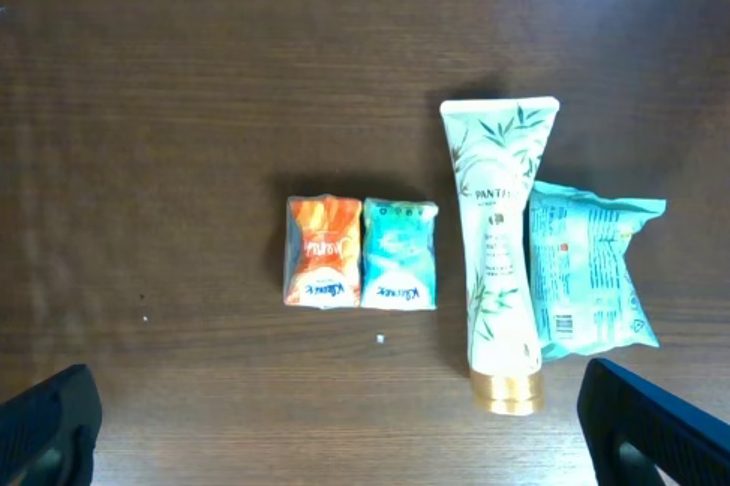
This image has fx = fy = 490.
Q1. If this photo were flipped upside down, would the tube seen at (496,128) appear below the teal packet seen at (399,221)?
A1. yes

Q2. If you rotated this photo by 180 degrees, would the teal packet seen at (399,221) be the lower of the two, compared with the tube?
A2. no

